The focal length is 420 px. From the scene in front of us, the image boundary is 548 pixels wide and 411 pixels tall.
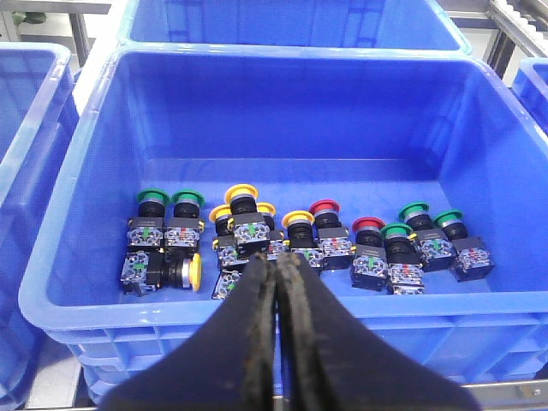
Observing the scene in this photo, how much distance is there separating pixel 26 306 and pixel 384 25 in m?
0.707

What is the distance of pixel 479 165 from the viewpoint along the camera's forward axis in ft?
1.589

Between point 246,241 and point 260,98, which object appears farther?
point 260,98

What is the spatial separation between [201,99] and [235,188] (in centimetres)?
12.1

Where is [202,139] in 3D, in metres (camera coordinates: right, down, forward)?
(-0.095, -0.061, 0.549)

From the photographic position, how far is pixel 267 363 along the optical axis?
0.268ft

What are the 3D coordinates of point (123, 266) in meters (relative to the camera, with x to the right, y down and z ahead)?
(-0.150, 0.080, 0.419)

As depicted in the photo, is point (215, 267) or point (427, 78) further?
point (427, 78)

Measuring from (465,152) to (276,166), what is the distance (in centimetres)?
23.8

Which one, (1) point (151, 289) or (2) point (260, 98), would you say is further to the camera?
(2) point (260, 98)

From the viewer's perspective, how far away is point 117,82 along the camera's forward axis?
0.436 metres

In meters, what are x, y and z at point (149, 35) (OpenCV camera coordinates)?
(-0.176, -0.212, 0.593)

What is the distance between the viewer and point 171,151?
1.835ft

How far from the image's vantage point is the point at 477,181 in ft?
1.602

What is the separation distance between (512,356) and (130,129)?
440mm

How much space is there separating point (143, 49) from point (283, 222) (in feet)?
0.808

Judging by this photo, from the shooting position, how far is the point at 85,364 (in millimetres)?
310

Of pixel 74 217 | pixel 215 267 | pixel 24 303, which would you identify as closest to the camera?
pixel 24 303

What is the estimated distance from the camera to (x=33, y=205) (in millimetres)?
342

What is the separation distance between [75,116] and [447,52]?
0.432 metres

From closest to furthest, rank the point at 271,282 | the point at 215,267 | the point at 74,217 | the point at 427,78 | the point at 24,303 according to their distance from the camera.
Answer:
1. the point at 271,282
2. the point at 24,303
3. the point at 74,217
4. the point at 215,267
5. the point at 427,78

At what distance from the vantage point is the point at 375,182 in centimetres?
56.8

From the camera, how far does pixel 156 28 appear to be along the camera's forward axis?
25.15 inches
